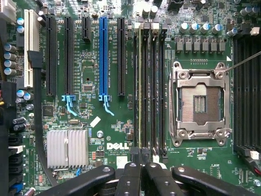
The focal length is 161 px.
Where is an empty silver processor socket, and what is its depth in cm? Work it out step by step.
Pixel: (200, 104)
Edge pixels: (198, 69), (199, 139)
Size in pixels = sqrt((199 - 198)^2 + (139 - 69)^2) = 70 px
Physical size ≈ 8.3 cm
Depth = focal length * physical size / size in pixels = 161 * 8.3 / 70 = 19.1 cm
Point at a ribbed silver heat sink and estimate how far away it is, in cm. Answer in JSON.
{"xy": [67, 148], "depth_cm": 18.3}
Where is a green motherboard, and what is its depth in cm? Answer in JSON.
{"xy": [102, 130], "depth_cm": 19.2}
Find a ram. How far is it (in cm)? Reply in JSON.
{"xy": [140, 89], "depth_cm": 19.2}
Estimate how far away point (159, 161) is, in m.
0.18
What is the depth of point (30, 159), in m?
0.19
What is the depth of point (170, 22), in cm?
19.5
